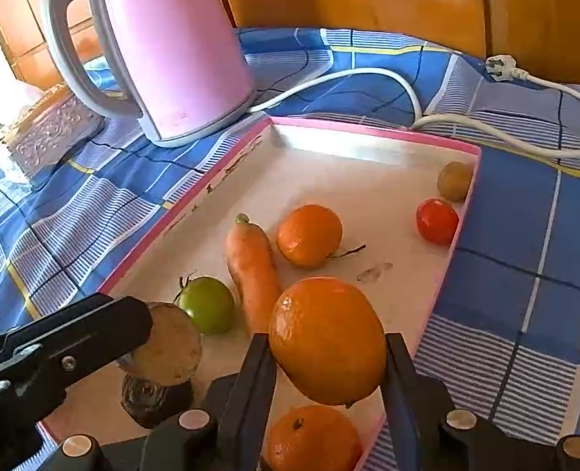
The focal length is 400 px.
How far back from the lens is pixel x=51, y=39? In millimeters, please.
295 millimeters
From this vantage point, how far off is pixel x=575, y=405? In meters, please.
0.144 meters
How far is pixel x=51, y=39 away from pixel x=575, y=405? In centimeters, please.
48.3 centimeters
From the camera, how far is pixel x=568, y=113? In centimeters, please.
28.4 centimeters
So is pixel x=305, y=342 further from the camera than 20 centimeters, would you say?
Nope
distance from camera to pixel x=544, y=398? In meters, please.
0.154 meters
